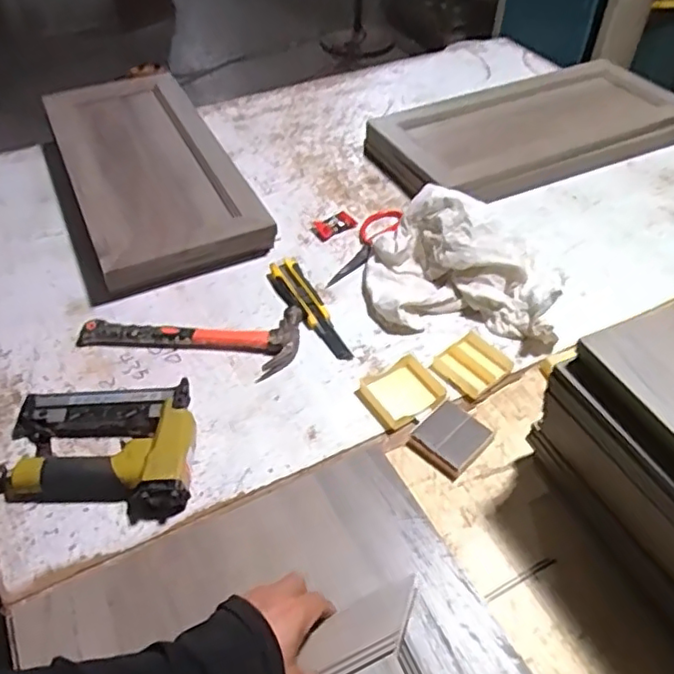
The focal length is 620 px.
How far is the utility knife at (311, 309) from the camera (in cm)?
79.2
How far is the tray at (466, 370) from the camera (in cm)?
73.1
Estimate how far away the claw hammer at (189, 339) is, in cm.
74.2
